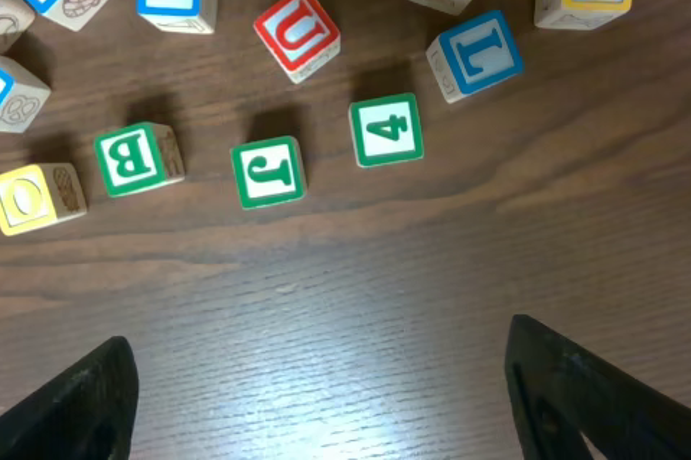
Question: Seen from the camera, would moving leftward make the gripper's sideways miss of the wooden cube at pixel (38,193) worse?
Answer: no

Question: If a tape measure were stretched from the wooden cube at pixel (38,193) to the block at pixel (297,29), which way would it unroll in the image, right or left?
Answer: right

